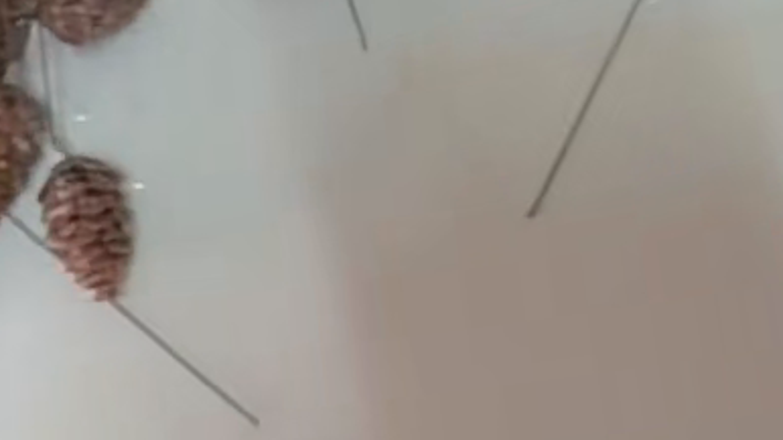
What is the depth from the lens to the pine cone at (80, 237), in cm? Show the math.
Opposite edges: (75, 155), (105, 301)
Real span across the line of sight ≈ 3.8 cm
Apparent span = √((105 − 75)² + (301 − 155)²) = 149 px
Focal length ≈ 1140 px
Depth = focal length × real span / apparent span = 1140 × 3.8 / 149 = 29.1 cm
